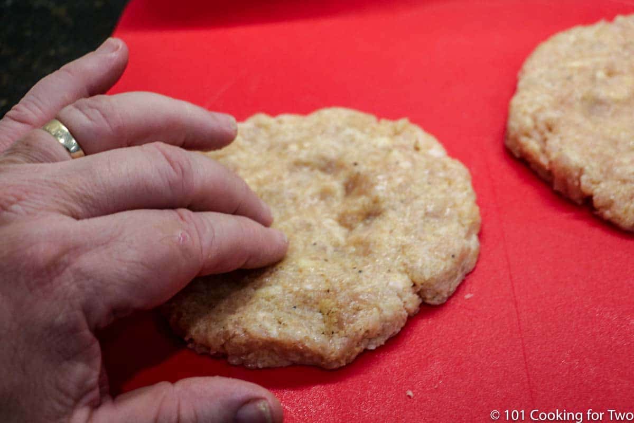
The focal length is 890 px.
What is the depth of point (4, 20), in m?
0.393
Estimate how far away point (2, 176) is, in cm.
29.6
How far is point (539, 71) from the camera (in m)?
0.450
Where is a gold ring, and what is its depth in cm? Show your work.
Pixel: (64, 137)
Edge pixels: (48, 121), (81, 156)
Apparent span = sqrt((81 - 48)^2 + (156 - 121)^2) = 48 px
Physical span ≈ 1.7 cm
Distance from the camera = focal length * physical span / apparent span = 890 * 1.7 / 48 = 31.5 cm
